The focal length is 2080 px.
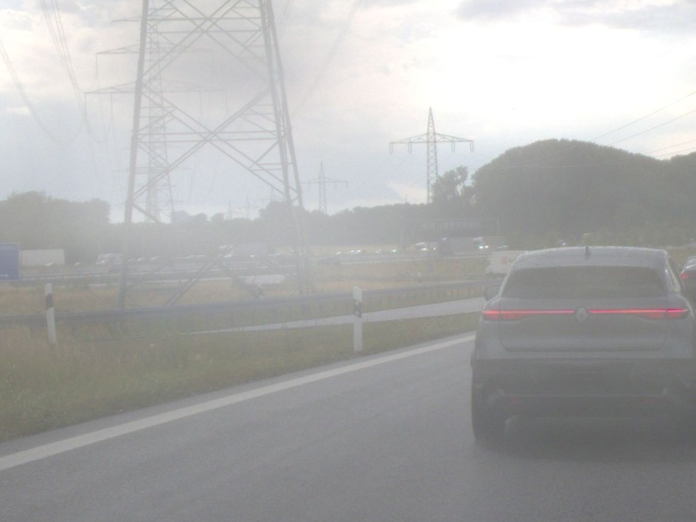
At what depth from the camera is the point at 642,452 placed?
48.1 feet

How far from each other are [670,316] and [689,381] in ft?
1.54

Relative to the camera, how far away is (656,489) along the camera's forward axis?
47.6 feet

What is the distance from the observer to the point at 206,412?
19525 mm

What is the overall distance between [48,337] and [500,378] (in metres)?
15.7

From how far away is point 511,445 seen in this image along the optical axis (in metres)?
14.8

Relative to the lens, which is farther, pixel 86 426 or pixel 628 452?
pixel 86 426

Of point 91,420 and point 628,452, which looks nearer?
point 628,452

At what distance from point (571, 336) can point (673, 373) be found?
77 cm

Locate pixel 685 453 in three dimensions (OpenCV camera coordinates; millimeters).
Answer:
(2369, 1346, 14585)

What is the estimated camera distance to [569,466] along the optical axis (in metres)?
14.6

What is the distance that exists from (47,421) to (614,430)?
5864 mm

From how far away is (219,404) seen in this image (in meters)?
20.3

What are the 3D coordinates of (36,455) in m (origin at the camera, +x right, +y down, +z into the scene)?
(-2.23, 1.39, 15.02)

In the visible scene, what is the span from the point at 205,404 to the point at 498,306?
5.91 metres

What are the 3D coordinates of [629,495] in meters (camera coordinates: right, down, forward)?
(1.98, 1.64, 14.59)

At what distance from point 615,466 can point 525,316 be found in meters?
1.23

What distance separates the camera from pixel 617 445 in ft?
48.1

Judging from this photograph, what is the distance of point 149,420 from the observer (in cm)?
1856

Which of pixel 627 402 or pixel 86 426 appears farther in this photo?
pixel 86 426

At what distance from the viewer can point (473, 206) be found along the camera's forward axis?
1492cm
